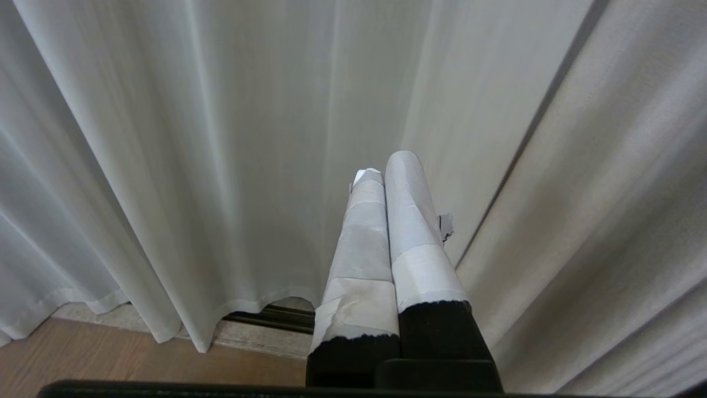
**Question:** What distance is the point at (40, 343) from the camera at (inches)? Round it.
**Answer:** 39 inches

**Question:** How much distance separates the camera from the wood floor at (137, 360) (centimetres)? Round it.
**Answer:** 97 centimetres

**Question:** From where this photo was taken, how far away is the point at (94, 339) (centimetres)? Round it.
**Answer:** 100 centimetres

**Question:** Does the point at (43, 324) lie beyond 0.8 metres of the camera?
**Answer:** yes

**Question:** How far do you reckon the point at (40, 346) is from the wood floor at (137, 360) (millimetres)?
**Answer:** 278 millimetres

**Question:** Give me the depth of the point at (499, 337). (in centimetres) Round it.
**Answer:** 48 centimetres

